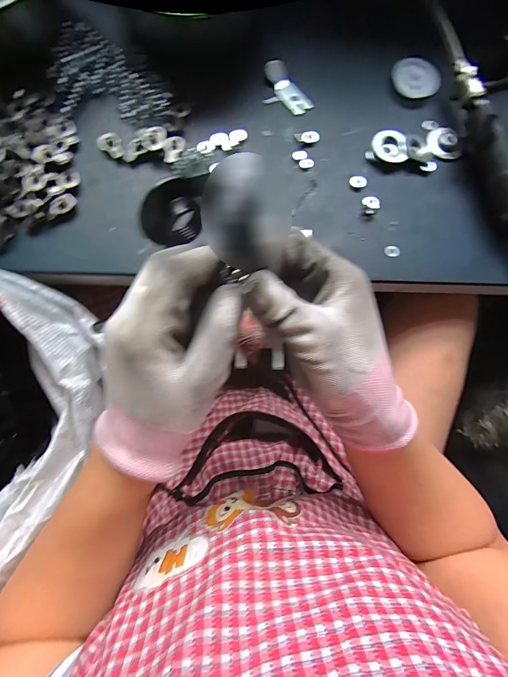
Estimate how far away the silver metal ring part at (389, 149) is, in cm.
36.3
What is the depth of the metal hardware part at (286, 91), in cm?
36.4
